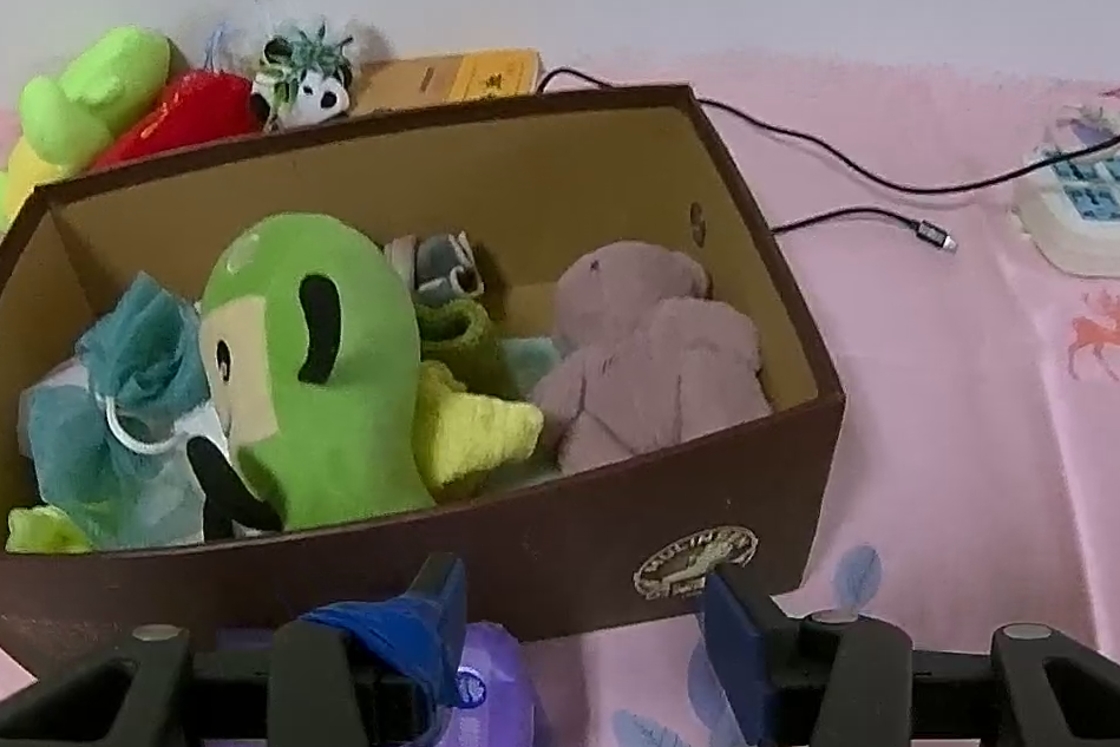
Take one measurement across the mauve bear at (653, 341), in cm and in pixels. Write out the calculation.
True size ≈ 8.2 cm
Edge pixels: (545, 373), (746, 315)
Size in the image = √((746 − 545)² + (373 − 315)²) = 209 px
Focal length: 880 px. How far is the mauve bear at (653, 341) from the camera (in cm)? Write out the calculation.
Depth = focal length × true size / size in the image = 880 × 8.2 / 209 = 34.5 cm
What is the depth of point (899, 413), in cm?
38.2
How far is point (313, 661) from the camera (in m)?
0.080
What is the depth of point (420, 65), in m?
0.607
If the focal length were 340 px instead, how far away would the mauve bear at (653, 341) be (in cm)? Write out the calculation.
Depth = focal length × true size / size in the image = 340 × 8.2 / 209 = 13.3 cm
